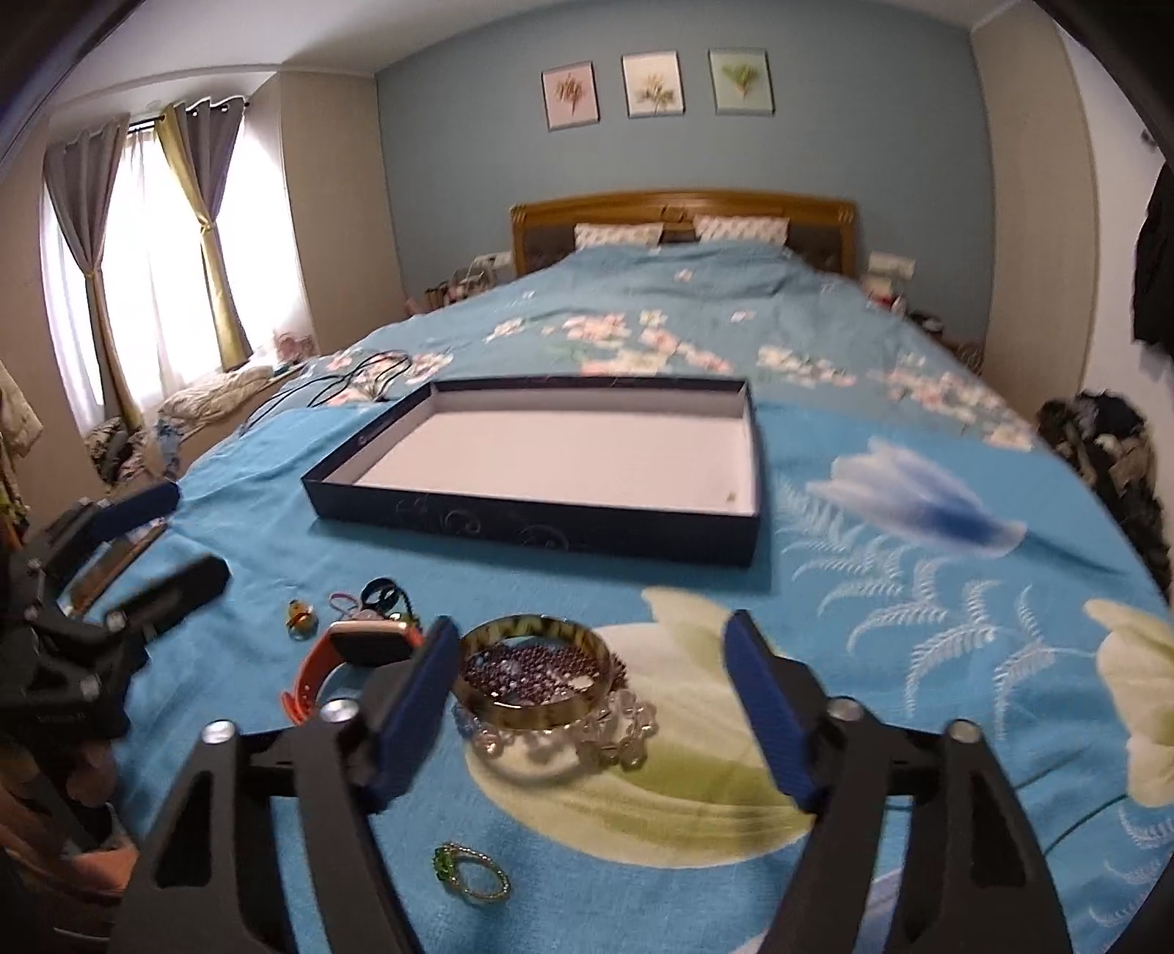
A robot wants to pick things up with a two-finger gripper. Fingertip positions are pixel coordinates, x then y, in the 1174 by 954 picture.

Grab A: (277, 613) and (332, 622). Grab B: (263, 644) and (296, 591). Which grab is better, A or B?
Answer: A

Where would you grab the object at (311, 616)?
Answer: [[293, 653], [311, 587]]

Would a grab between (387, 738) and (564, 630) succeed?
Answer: No

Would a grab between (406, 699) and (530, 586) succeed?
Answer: No

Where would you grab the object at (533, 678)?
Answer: [[508, 613], [580, 757]]

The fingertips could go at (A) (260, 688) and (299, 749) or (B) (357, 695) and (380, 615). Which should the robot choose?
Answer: B

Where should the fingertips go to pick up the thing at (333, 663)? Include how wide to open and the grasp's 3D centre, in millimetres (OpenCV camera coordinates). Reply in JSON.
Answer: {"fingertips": [[274, 688], [443, 648]], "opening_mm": 90, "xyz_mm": [-105, 72, 170]}

